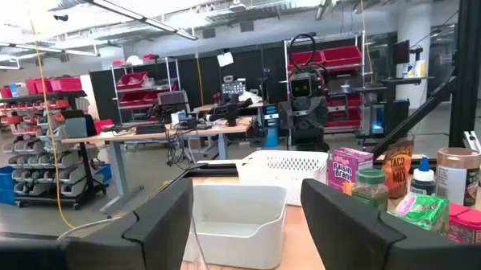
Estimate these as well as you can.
If the robot picked up the green packet and carried it over to the pink cereal box near 350,160, would it move up or down in the image?
(A) up
(B) down

A

Is the gripper situated to the left of the green packet?
(A) Yes
(B) No

A

After a forward step of 6 centimetres, would the gripper's fingertips sit short of the green packet?
(A) Yes
(B) No

A

What lateral direction in this image must the pink cereal box near 350,160 travel to become aligned with the gripper?
(A) left
(B) right

A

Does moving the green packet to where the pink cereal box near 350,160 is mean moving it farther from the camera or closer to the camera?
(A) closer
(B) farther

B

